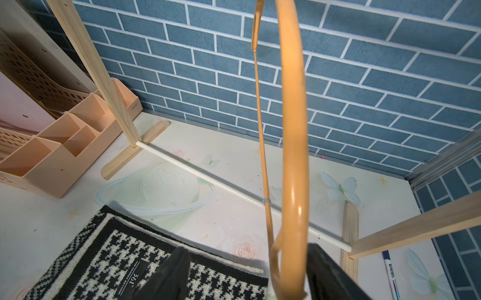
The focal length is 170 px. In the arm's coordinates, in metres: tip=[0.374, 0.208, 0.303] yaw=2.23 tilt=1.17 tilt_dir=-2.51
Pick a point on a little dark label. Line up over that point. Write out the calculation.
Little dark label: pixel (134, 270)
Going straight down, the gripper lands at: (232, 290)
Offset right in the image ≈ -0.178 m
Offset up in the image ≈ 0.023 m
Image right, in the arm's axes = (cos(yaw), sin(yaw)) = (cos(2.23), sin(2.23)) = (-0.612, 0.790)
Image up, in the arm's axes = (-sin(yaw), cos(yaw)) = (-0.790, -0.612)
Move = offset right × image right + offset up × image up = -0.178 × (-0.612, 0.790) + 0.023 × (-0.790, -0.612) = (0.091, -0.155) m
Goal = tip + move = (0.374, 0.208) + (0.091, -0.155) = (0.465, 0.053) m
Distance to move = √(0.091² + (-0.155)²) = 0.180 m
Lined up to begin with (within 0.02 m)? 0.180 ≥ 0.02, so no
